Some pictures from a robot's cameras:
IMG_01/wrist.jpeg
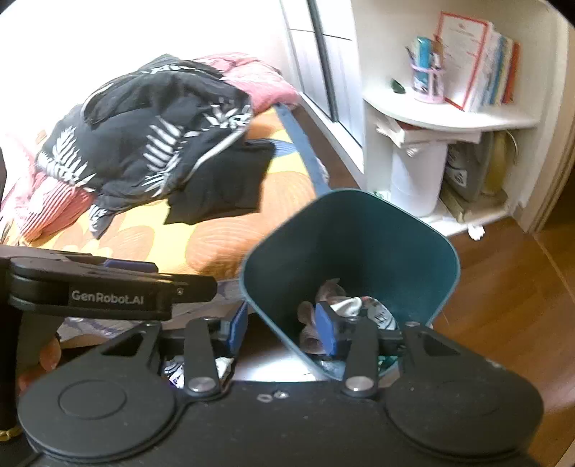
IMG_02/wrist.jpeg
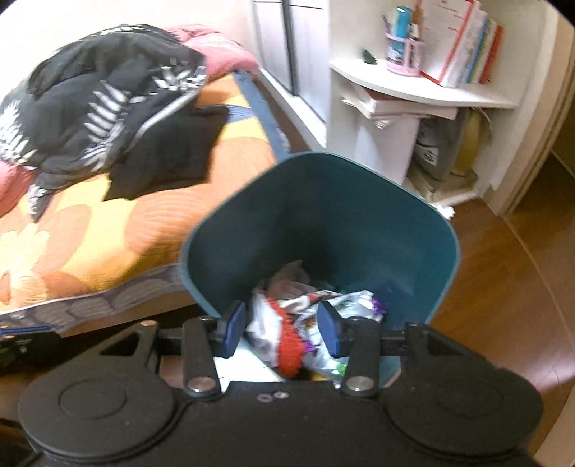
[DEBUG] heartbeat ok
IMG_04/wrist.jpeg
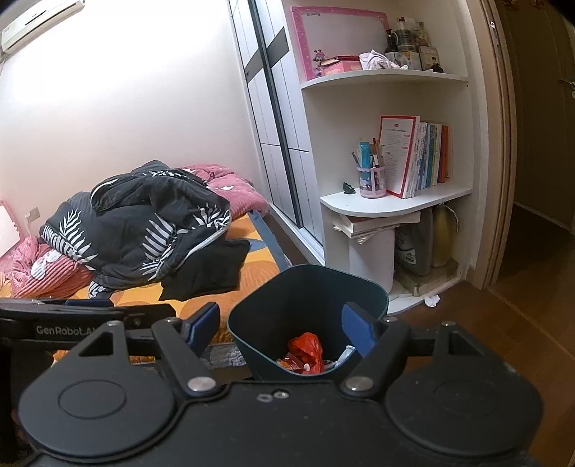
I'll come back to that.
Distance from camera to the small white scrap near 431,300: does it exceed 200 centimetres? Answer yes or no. no
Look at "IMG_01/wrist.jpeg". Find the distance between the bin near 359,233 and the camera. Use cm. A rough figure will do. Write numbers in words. forty-three centimetres
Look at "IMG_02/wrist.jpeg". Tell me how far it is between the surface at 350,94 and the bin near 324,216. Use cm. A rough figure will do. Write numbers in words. forty-nine centimetres
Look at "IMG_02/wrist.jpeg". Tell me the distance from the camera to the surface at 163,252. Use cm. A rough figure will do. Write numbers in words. thirty-eight centimetres
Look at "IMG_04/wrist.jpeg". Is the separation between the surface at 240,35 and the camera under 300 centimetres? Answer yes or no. yes
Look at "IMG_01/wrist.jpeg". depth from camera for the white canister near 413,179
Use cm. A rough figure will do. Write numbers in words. seventy-six centimetres
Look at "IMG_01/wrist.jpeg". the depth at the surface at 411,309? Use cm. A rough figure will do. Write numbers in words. forty-one centimetres
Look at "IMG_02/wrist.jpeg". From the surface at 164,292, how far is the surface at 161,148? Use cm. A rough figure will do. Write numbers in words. twenty-six centimetres
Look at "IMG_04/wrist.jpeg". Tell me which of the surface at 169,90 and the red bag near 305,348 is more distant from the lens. the surface at 169,90
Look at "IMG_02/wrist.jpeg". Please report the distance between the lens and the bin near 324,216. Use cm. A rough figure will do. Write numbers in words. thirty-eight centimetres
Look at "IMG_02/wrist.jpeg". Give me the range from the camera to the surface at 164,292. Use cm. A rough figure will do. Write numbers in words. forty-six centimetres
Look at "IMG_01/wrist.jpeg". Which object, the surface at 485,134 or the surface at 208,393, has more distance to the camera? the surface at 485,134
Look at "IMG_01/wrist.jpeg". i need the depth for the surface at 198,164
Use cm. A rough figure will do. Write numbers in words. fifty-four centimetres
